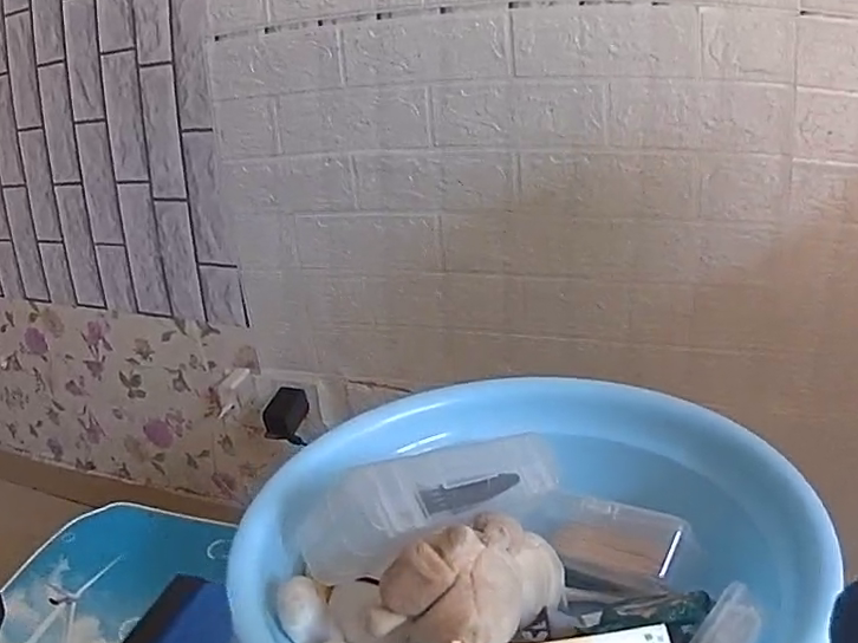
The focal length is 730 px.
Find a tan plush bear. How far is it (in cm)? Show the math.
Location: (463, 586)
Edges: (417, 540), (509, 640)
Span in the image = √((509 - 417)² + (640 - 540)²) = 136 px
Physical span ≈ 4.6 cm
Distance from the camera = focal length × physical span / span in the image = 730 × 4.6 / 136 = 24.7 cm
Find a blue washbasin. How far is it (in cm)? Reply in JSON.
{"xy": [628, 443], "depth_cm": 38.6}
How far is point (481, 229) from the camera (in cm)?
81.7
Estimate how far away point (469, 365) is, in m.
0.906
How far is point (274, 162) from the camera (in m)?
0.832
